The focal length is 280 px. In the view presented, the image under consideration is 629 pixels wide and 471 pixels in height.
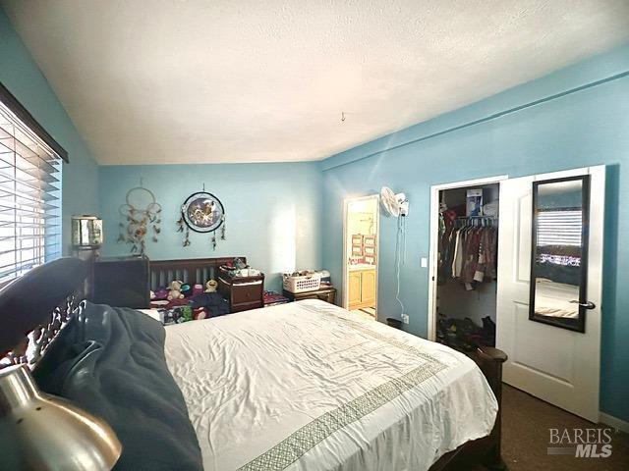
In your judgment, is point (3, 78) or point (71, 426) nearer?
point (71, 426)

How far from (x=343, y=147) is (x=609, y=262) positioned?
2.93 meters

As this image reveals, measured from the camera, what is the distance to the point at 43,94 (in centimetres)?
153

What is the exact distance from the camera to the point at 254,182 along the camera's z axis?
4352mm

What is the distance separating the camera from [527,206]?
235 cm

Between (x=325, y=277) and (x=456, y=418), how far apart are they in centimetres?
340

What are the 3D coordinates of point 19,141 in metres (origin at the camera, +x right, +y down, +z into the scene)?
(-1.30, -0.41, 1.24)

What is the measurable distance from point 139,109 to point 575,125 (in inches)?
128

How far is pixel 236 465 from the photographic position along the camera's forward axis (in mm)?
901

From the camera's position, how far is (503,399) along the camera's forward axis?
91.7 inches

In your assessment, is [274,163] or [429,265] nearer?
[429,265]

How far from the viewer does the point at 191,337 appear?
1.96m

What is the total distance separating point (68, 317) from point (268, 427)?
3.33 feet

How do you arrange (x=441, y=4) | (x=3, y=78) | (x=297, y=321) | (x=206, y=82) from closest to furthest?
(x=3, y=78), (x=441, y=4), (x=206, y=82), (x=297, y=321)

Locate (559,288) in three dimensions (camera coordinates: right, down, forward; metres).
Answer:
(1.89, 0.41, 2.17)

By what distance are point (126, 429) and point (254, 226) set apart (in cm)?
369

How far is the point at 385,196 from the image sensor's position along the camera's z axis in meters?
3.54

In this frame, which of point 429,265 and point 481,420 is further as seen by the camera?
point 429,265

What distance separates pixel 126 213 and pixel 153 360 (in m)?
3.11

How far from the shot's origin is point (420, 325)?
129 inches

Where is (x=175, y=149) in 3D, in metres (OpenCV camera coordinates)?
(-1.56, -0.96, 3.16)

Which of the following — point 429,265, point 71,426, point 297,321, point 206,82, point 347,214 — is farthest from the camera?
point 347,214

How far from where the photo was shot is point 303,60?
5.48ft
